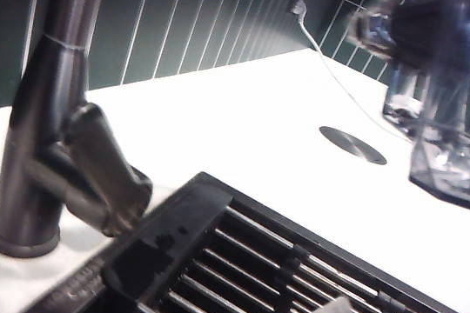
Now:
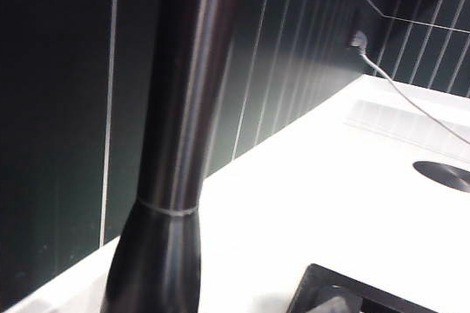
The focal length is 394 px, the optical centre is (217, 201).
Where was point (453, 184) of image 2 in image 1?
[347, 148]
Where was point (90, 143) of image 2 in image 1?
[17, 8]
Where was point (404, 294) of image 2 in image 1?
[267, 204]
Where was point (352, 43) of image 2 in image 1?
[293, 10]
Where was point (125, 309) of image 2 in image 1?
[27, 112]
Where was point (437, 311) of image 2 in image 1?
[287, 218]
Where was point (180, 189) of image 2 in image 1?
[73, 28]
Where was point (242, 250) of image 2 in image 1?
[146, 151]
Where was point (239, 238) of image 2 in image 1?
[147, 143]
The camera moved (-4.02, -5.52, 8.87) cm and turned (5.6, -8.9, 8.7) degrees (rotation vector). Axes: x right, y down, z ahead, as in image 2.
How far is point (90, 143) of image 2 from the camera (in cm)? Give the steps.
In image 1: (17, 8)
Lens distortion: small
Corrected for the turn = (17, 8) rotated by (-5.6, 8.9, -8.7) degrees = (74, 89)
Shift in y = 89 − 143 = -54 px
Pixels from centre = 89 − 201 = -112 px
Depth = (focal length × move down − pixels from centre × move ahead) ÷ shift = (394 × (-5.52) − (-112) × 8.87) ÷ (-54) = (-2174.88 − (-993.44)) ÷ (-54) = -1181.44 ÷ (-54) = 21.9 cm
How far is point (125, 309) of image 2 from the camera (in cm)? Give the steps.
In image 1: (27, 112)
Lens distortion: small
Corrected for the turn = (27, 112) rotated by (-5.6, 8.9, -8.7) degrees = (92, 179)
Shift in y = 179 − 309 = -130 px
Pixels from centre = 179 − 201 = -22 px
Depth = (focal length × move down − pixels from centre × move ahead) ÷ shift = (394 × (-5.52) − (-22) × 8.87) ÷ (-130) = (-2174.88 − (-195.14)) ÷ (-130) = -1979.74 ÷ (-130) = 15.2 cm
